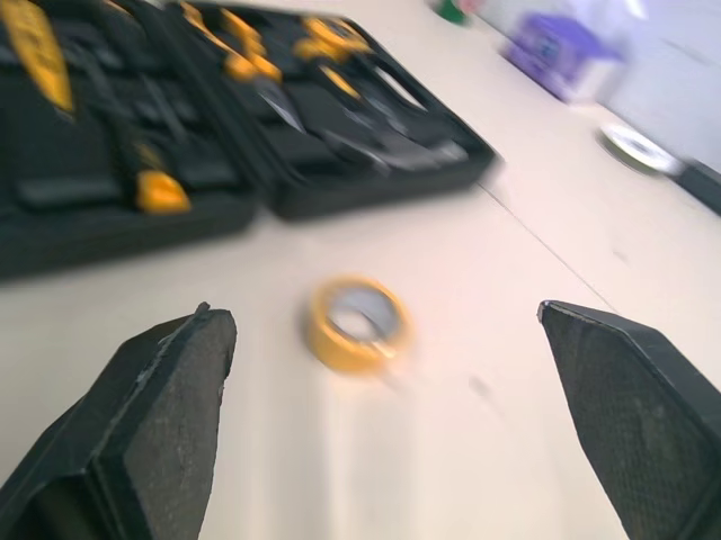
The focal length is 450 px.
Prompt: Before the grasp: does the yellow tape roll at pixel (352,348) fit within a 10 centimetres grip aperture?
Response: Yes

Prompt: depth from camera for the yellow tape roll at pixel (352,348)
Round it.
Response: 20 centimetres

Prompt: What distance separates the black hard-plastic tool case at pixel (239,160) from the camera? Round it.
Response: 24 centimetres

